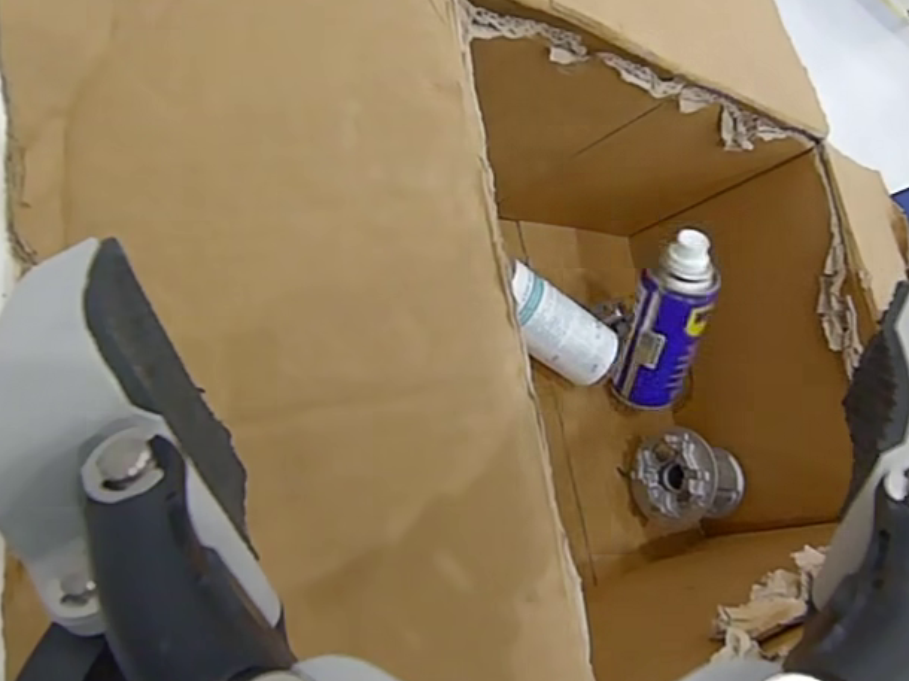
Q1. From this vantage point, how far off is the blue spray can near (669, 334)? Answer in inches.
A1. 16.4 in.

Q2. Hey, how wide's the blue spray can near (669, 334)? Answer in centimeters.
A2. 4.2 cm.

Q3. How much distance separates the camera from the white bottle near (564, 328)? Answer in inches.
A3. 15.4 in.

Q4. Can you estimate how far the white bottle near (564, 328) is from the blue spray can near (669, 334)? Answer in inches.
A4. 2.6 in.

